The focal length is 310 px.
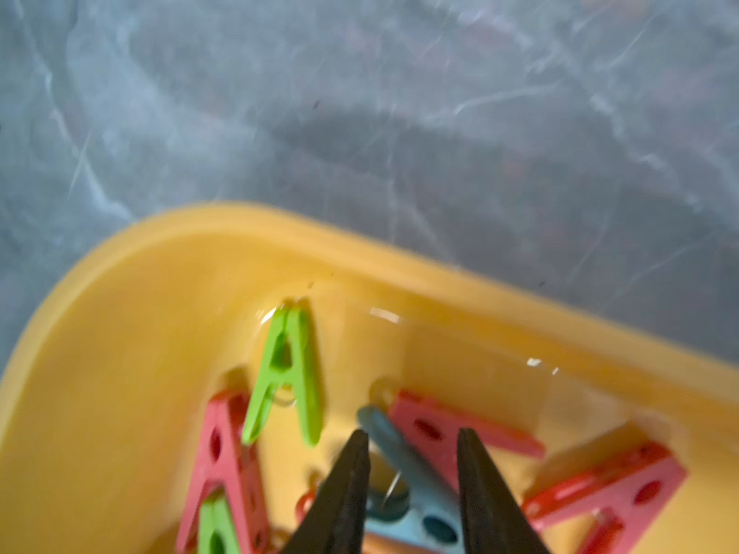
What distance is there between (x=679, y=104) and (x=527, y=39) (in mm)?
66

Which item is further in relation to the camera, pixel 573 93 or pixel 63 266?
pixel 63 266

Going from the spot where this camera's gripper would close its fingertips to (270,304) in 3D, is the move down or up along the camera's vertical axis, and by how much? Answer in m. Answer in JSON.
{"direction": "up", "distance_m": 0.038}

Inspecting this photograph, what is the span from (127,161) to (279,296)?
0.316 feet

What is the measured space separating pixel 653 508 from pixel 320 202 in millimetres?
162

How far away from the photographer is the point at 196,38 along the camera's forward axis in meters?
0.151

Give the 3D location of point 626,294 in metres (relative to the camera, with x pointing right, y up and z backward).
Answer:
(0.100, -0.006, -0.111)

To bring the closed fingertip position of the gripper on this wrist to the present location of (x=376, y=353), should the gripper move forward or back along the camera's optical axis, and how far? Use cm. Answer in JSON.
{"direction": "forward", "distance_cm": 2.8}

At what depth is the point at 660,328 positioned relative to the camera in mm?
108

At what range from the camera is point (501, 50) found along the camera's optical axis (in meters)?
0.125

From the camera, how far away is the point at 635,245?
11.1 cm

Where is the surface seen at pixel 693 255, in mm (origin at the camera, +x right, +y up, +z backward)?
(126, 8, -107)

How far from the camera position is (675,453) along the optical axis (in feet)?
0.333

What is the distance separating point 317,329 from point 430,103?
0.100 metres

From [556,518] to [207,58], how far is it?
226 millimetres

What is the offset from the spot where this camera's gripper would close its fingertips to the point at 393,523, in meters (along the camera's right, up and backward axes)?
(-0.002, -0.033, -0.016)

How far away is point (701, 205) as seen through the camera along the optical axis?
0.353 ft

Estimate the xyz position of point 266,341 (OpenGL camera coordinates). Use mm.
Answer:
(-40, -24, -128)

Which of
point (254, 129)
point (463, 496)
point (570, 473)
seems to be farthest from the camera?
point (254, 129)

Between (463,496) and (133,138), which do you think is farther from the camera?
(133,138)

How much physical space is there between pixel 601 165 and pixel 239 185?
0.500 feet

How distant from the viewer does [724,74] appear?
0.108 m

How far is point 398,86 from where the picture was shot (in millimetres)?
132

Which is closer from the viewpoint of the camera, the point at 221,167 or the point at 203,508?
the point at 203,508

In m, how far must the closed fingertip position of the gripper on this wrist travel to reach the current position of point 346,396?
0.036

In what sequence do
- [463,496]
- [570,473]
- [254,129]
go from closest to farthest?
1. [463,496]
2. [570,473]
3. [254,129]

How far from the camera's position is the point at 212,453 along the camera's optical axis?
12.5 centimetres
